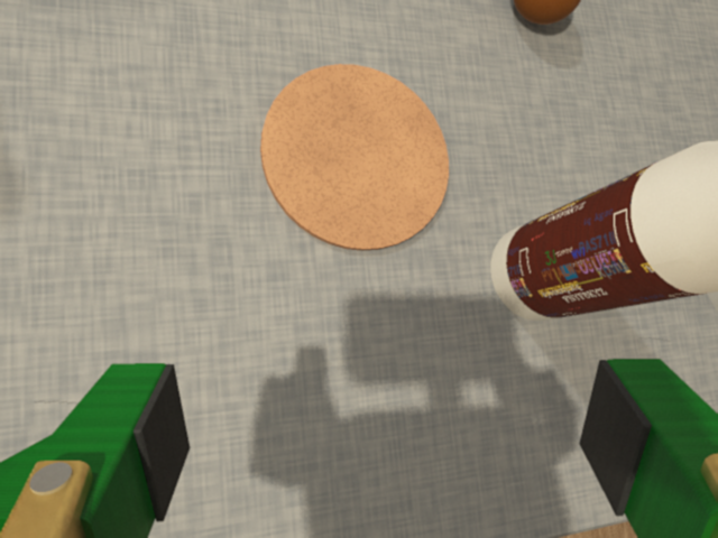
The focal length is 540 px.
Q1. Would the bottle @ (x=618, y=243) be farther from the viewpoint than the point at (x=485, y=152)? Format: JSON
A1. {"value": false}

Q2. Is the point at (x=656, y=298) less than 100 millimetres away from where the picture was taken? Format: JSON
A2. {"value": false}

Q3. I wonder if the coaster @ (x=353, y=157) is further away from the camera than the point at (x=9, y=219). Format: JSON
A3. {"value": true}

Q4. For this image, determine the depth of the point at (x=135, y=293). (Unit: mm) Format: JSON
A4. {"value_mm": 228}

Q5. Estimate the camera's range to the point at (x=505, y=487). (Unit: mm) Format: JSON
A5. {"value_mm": 260}

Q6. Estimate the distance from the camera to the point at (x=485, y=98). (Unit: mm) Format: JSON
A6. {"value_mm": 301}

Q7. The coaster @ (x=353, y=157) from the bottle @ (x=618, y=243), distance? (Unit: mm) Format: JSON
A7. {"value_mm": 128}

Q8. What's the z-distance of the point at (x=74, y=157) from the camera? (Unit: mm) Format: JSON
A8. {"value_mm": 232}

